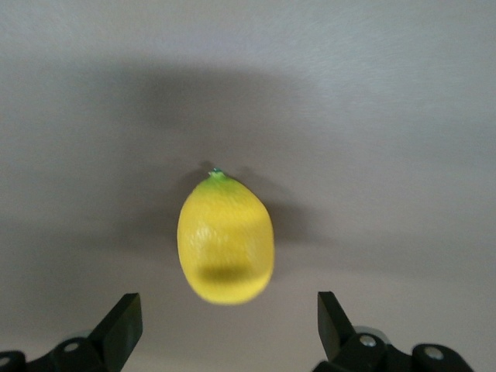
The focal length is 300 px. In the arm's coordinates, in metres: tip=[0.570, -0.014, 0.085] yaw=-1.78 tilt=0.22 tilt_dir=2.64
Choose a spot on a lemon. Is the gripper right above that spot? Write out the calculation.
Lemon: at (225, 226)
Going straight down, the gripper lands at: (236, 260)
Gap right in the image ≈ -0.008 m
Gap up in the image ≈ 0.021 m
Image right, in the arm's axes = (cos(yaw), sin(yaw)) = (cos(-1.78), sin(-1.78)) = (-0.208, -0.978)
Image up, in the arm's axes = (-sin(yaw), cos(yaw)) = (0.978, -0.208)
Move = gap right × image right + gap up × image up = -0.008 × (-0.208, -0.978) + 0.021 × (0.978, -0.208) = (0.022, 0.003) m
New position = tip + move = (0.570, -0.014) + (0.022, 0.003) = (0.592, -0.011) m
Length of the move = √(0.022² + 0.003²) = 0.022 m
Lined up (within 0.02 m)? 0.022 ≥ 0.02, so no
